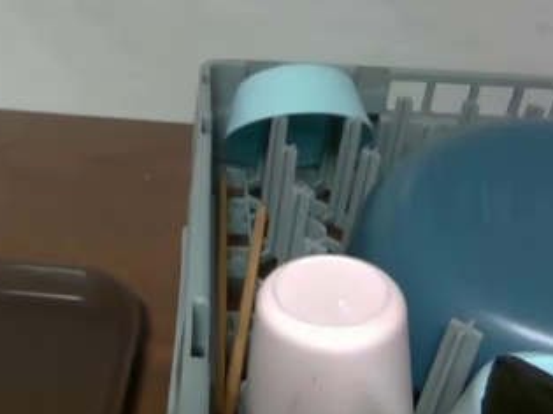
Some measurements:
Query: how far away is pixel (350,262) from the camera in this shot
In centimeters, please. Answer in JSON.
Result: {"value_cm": 23.7}
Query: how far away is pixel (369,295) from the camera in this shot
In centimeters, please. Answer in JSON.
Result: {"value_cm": 22.0}
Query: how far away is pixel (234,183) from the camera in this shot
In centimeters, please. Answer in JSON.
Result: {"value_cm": 47.6}
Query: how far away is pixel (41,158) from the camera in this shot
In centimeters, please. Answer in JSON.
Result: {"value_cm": 50.6}
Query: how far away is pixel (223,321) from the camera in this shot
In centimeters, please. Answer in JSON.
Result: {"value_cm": 33.0}
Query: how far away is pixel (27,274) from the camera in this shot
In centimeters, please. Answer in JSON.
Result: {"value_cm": 35.1}
